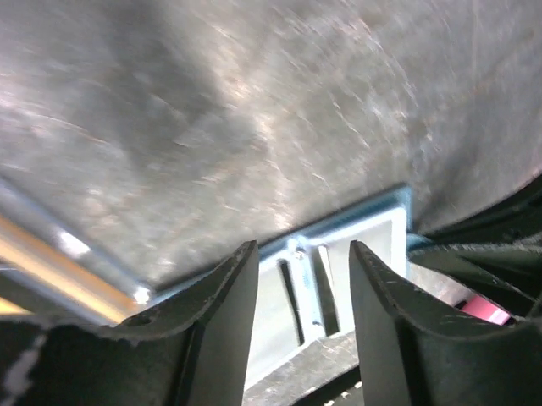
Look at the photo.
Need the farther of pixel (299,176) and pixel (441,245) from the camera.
Pixel (441,245).
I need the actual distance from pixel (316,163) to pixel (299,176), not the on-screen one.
~1.1 centimeters.
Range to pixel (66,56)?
~12.9 centimeters.
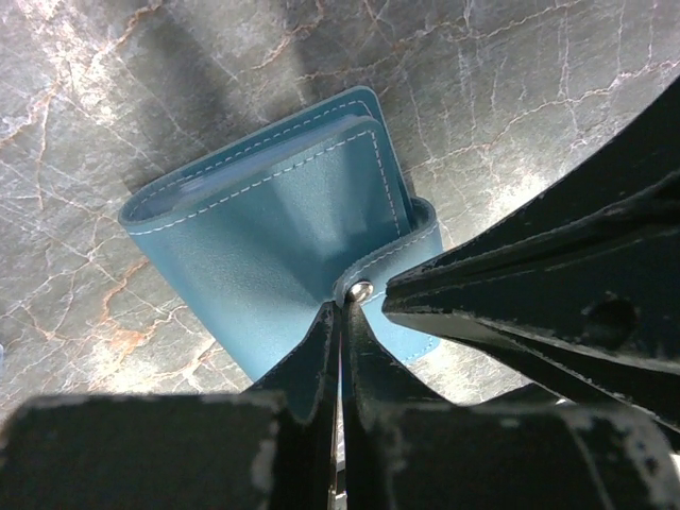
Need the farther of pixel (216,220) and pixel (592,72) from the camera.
Pixel (592,72).
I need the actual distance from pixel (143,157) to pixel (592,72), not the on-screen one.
~14.1 centimeters.
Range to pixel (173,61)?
~11.4 centimeters.
